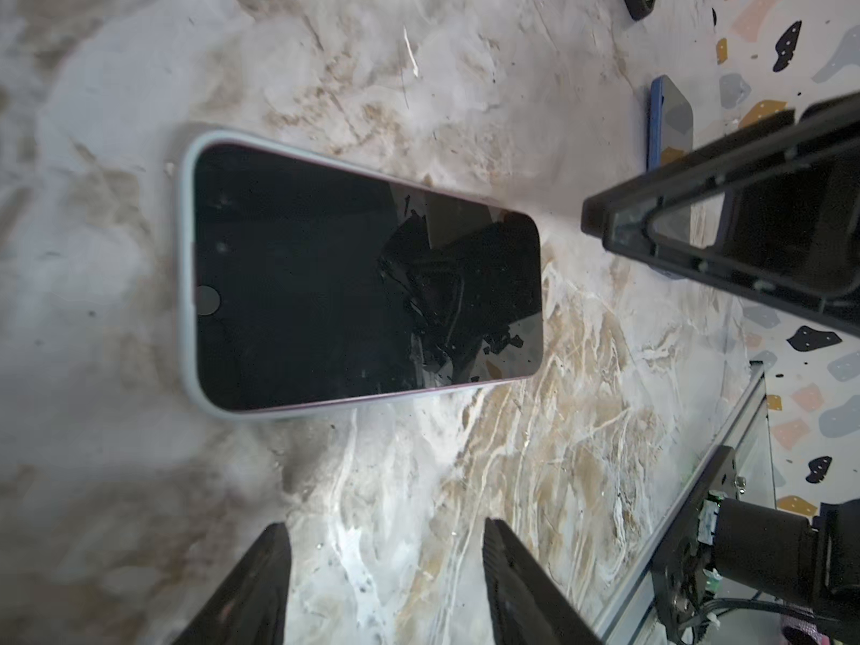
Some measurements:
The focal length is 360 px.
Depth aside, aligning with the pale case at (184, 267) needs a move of 5.6 cm to the left and 5.9 cm up.
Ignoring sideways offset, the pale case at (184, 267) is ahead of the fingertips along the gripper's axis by 3.9 cm.
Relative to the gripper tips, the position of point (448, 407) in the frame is higher.
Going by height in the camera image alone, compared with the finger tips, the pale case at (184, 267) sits higher.
